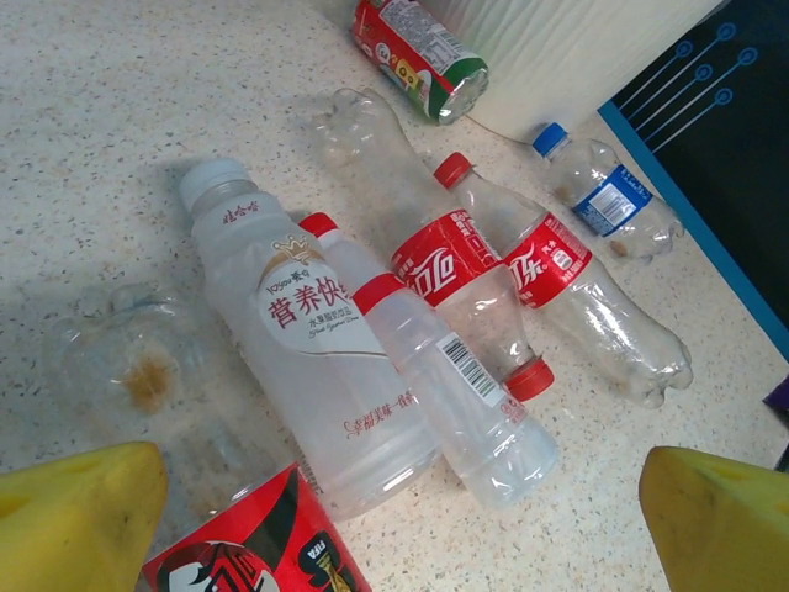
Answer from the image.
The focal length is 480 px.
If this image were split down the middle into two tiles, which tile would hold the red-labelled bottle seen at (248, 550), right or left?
left
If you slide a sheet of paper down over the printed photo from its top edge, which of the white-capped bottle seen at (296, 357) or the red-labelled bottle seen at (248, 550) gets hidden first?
the white-capped bottle
